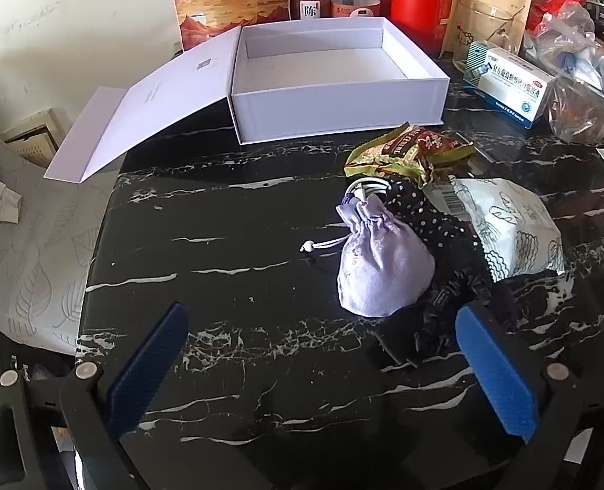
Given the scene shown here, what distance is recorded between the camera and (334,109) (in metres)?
0.299

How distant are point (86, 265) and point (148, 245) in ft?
1.534

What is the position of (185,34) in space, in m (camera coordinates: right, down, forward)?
(-0.197, -0.332, 0.418)

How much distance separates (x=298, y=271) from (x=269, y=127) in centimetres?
15.8

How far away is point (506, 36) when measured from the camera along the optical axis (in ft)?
1.004

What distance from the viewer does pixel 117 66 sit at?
23.43 inches

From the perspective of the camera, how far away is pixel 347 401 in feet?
0.600

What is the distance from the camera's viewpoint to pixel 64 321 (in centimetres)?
51.1

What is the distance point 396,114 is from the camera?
1.015 feet

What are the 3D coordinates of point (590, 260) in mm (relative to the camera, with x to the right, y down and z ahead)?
(268, 26, 213)

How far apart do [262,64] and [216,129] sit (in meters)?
0.166

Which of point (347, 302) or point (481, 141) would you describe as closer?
point (347, 302)

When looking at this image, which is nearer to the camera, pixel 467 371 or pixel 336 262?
pixel 467 371

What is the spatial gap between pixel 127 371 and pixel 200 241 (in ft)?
0.624

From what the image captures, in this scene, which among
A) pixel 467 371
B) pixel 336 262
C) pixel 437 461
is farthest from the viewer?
pixel 336 262

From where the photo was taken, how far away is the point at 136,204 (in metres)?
0.284

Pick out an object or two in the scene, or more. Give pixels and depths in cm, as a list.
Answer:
- black marble table [222, 244]: 25.4 cm

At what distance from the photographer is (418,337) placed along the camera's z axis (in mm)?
177
